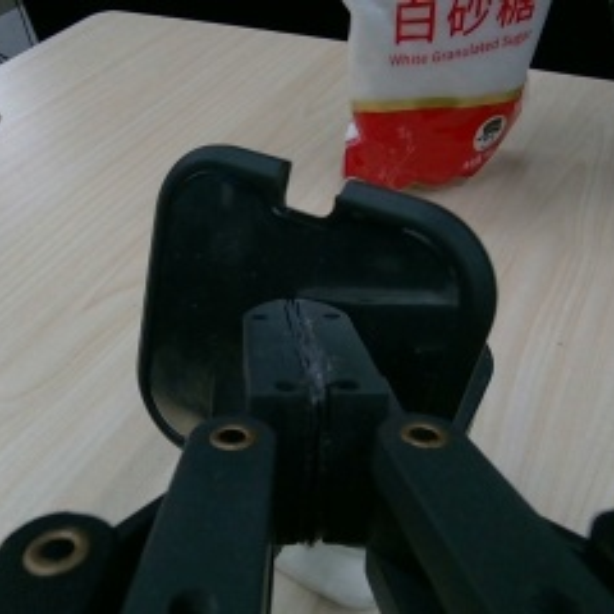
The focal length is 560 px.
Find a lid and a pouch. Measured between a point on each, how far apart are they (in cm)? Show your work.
Lid: pixel (321, 257), depth ≈ 11.4 cm
Pouch: pixel (441, 88), depth ≈ 28.6 cm
Gap across the image ≈ 13.3 cm
Depth gap = 28.6 − 11.4 = 17.2 cm
Total distance = √(gap across the image² + depth gap²) = √(13.3² + 17.2²) = 21.7 cm
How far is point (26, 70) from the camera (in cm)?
53.4
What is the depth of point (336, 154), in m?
0.382
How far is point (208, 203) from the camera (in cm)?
12.3
